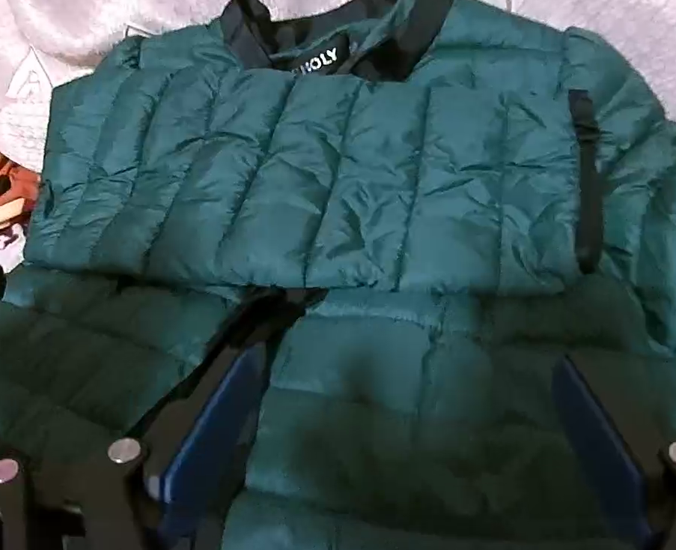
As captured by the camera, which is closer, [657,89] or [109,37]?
[657,89]

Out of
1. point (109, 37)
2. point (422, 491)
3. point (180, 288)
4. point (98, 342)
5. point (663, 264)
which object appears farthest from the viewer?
point (109, 37)

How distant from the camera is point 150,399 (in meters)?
0.203

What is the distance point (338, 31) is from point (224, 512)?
11.69 inches

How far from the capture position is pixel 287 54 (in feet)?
0.978

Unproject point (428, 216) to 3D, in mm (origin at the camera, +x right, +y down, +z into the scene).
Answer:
(48, -31, 241)

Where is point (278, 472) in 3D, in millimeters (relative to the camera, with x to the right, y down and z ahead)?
(-25, 78, 170)

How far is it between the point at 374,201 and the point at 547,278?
0.102 m

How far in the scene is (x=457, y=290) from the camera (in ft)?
0.730

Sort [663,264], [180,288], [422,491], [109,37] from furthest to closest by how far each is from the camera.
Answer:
[109,37]
[180,288]
[663,264]
[422,491]

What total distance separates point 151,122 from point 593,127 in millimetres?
290

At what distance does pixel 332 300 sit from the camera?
23.3 centimetres

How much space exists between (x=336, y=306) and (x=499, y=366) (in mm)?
86

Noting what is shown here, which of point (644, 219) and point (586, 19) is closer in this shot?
point (644, 219)

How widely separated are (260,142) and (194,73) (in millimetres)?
90

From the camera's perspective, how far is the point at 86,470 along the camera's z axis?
73 millimetres

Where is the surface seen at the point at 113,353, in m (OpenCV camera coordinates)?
(-0.122, 0.043, 0.224)

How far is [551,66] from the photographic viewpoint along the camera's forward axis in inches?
9.77

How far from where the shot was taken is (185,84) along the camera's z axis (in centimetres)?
29.6

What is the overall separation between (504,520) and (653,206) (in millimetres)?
172

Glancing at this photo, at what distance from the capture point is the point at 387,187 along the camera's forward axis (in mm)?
253

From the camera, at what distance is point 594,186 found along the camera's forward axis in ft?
0.702
